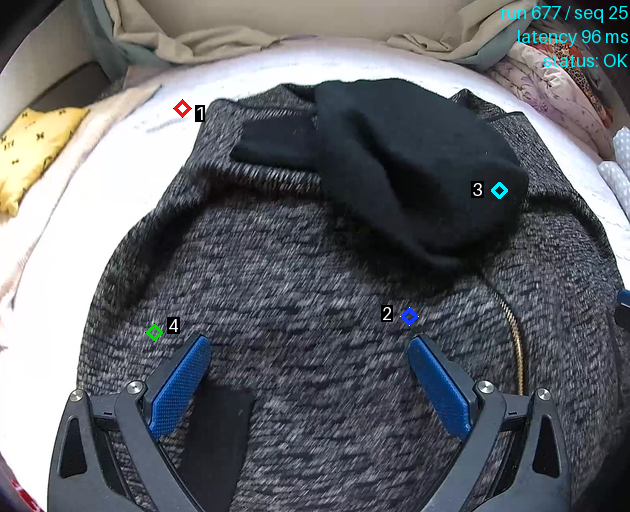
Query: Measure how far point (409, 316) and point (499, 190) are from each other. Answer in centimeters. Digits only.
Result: 10.9
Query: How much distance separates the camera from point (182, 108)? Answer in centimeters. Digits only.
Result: 29.7
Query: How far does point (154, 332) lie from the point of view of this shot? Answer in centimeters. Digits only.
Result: 11.4
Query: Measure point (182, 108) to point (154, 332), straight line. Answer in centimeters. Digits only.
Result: 37.1
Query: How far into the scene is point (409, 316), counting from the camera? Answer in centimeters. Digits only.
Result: 11.5
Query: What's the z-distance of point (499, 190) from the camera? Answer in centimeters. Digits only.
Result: 11.9
